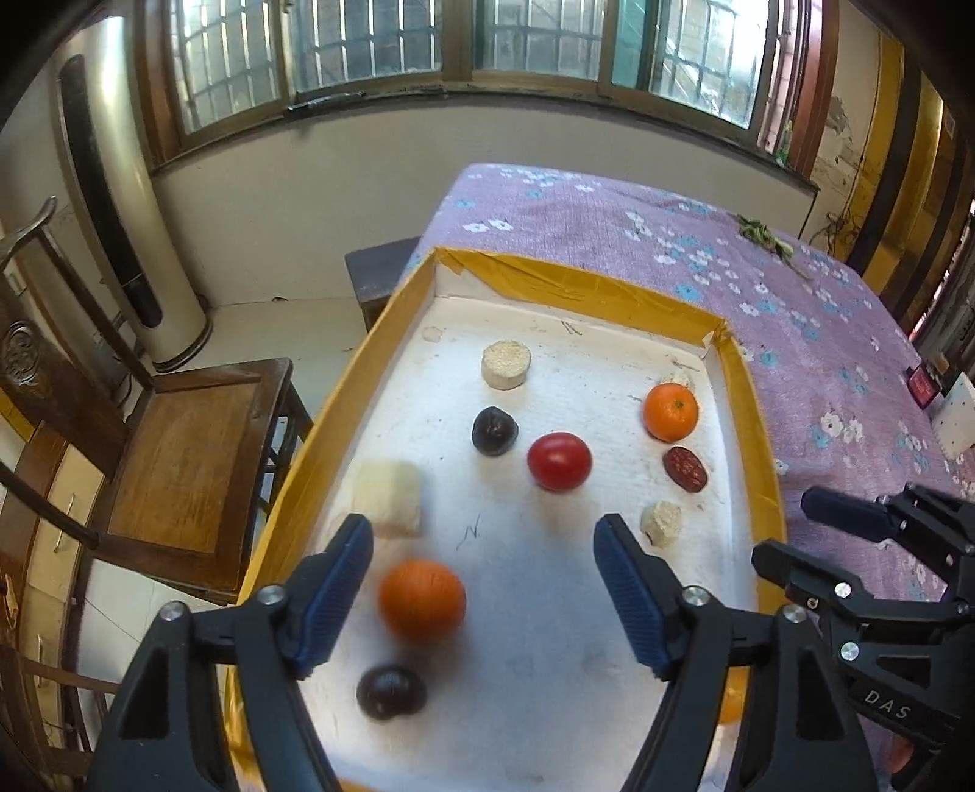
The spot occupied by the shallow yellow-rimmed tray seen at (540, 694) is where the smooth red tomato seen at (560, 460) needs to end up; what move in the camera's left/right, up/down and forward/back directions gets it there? 1.1 centimetres left; 9.9 centimetres down; 4.3 centimetres back
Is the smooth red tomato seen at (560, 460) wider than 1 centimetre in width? Yep
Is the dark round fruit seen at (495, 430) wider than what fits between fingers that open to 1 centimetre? Yep
